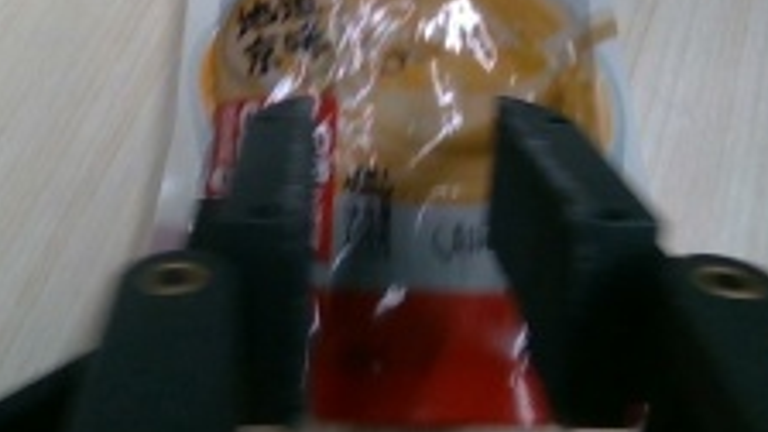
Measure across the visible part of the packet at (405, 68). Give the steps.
Real size ≈ 9.0 cm
Endpoints: (183, 48), (620, 88)
Size in pixels = √((620 − 183)² + (88 − 48)²) = 439 px
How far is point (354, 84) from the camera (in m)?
0.131
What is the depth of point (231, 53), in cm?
14.0
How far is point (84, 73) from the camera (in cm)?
14.8
